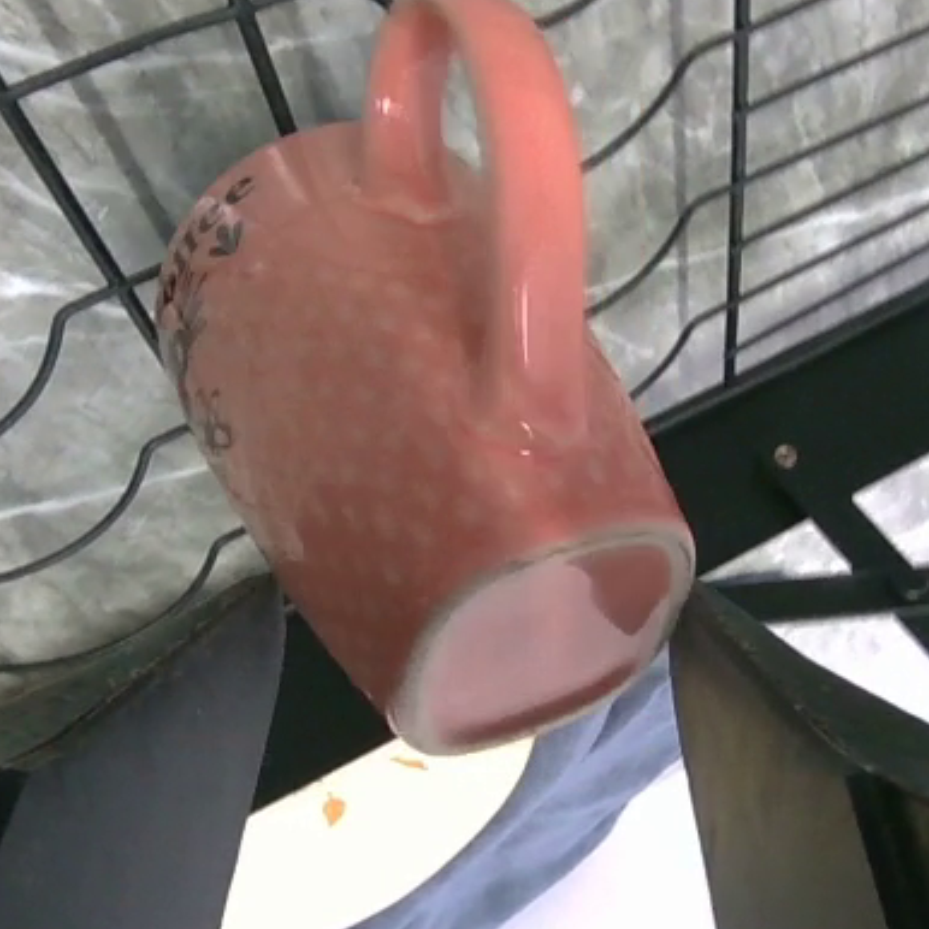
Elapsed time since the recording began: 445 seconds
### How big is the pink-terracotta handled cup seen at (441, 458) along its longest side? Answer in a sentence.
It comes to about 0.098 m.

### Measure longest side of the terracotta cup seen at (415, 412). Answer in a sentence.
It's about 0.098 m long.

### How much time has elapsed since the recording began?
445 seconds

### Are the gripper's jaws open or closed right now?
The jaws are open, with a wide gap between them.

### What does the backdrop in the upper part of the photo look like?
It is a grey, marble-patterned surface seen behind black wire rack bars.

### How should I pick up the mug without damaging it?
Grip it gently but firmly by its handle or body, and avoid knocking it against the metal rack.

